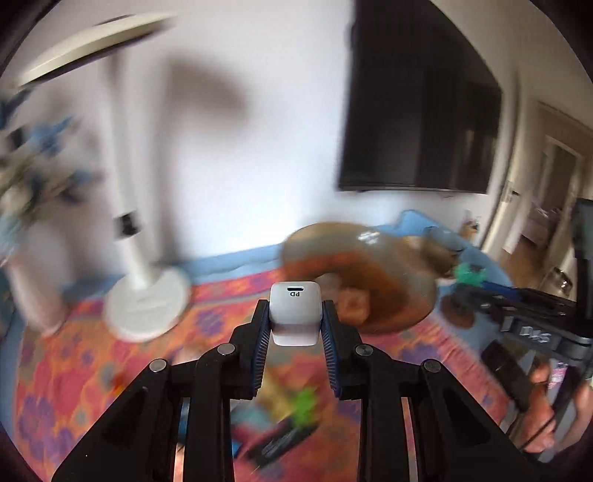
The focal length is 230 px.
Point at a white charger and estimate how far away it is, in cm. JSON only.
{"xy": [295, 313], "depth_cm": 11.3}
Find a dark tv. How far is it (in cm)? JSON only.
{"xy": [419, 111], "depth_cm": 37.1}
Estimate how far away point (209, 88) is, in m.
0.289
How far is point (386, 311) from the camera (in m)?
0.349
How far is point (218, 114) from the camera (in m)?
0.322
